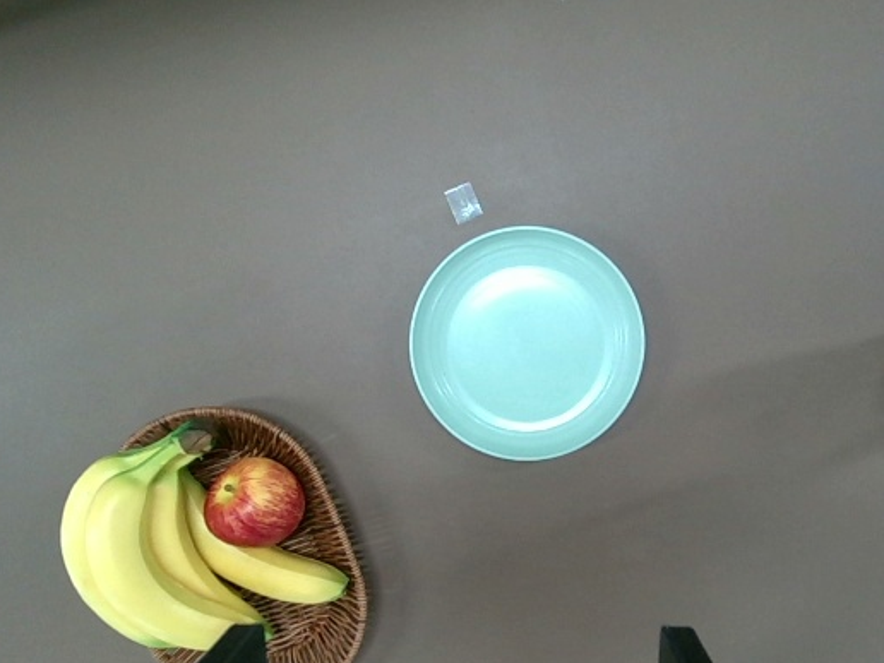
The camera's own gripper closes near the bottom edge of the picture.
Q1. How much reach is still needed along the approach axis to get level with the plate at pixel (526, 322)?
A1. 16.7 inches

Q2. by how far is the plate at pixel (526, 322) above or below the gripper axis in the wrist cam image
A2. up 3.3 inches

Q3. what sideways move puts the gripper in line with the plate at pixel (526, 322)?
A3. right 1.0 inches

